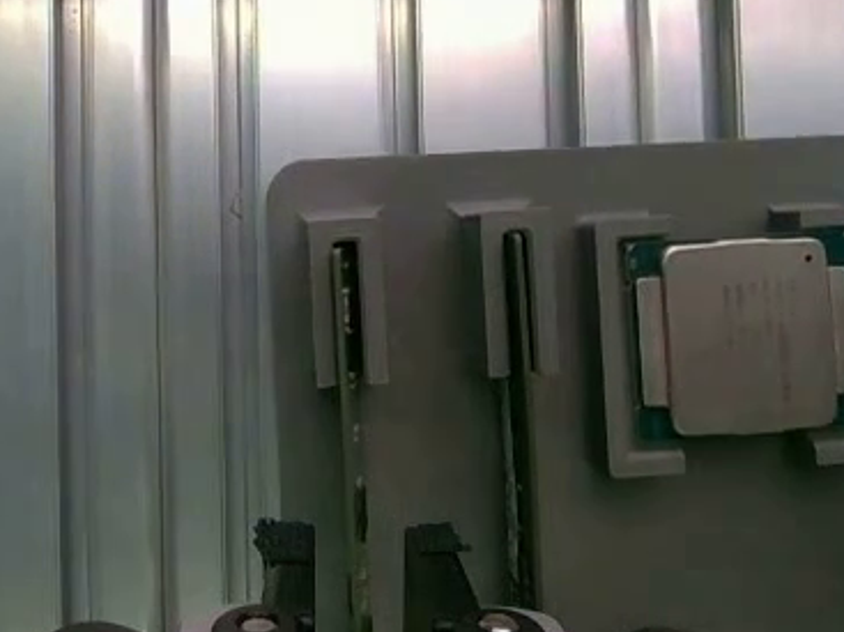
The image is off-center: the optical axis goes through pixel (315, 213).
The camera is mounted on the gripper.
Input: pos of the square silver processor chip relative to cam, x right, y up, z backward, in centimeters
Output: (9.6, -2.2, -19.9)
